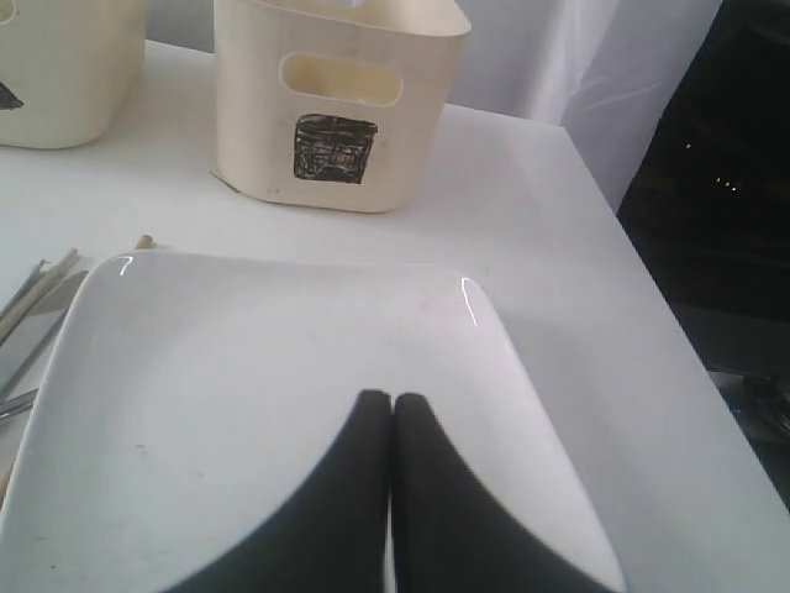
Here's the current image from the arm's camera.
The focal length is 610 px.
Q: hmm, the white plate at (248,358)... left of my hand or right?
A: Left.
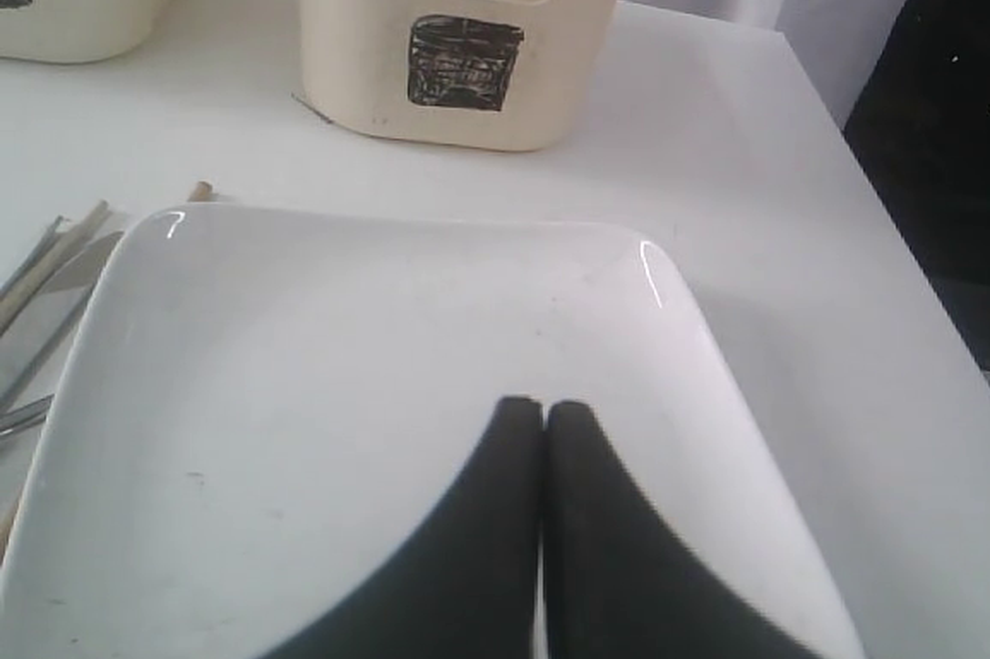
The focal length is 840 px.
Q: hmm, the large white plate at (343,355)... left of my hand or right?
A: Left.
